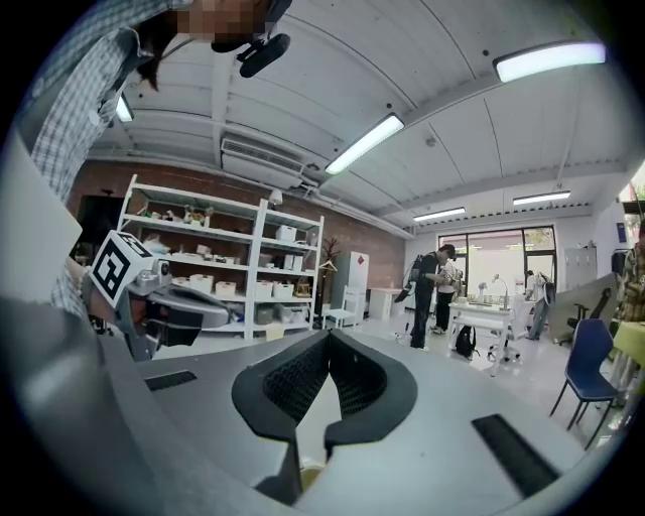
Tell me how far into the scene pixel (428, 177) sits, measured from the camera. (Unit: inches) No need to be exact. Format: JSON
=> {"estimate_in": 91}
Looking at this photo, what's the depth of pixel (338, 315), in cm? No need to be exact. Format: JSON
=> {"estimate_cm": 230}
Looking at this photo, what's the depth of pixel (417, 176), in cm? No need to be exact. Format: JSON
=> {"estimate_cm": 236}
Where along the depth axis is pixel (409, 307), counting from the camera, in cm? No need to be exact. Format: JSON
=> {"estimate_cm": 462}
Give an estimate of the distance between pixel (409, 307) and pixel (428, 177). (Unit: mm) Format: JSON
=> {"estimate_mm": 3967}
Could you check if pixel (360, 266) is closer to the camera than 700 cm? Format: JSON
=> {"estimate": true}
